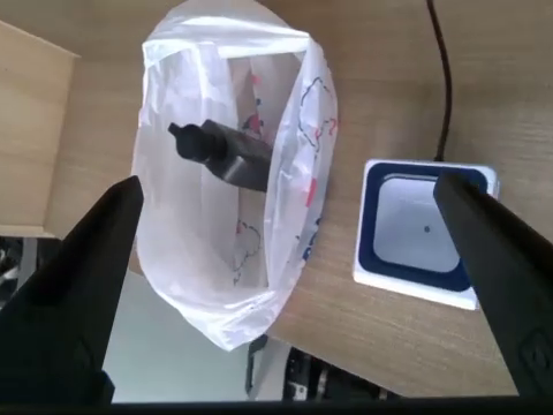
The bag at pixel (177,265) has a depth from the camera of 42 cm.
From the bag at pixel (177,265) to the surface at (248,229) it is 9 cm.
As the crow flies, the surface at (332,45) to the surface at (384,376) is 33 cm.
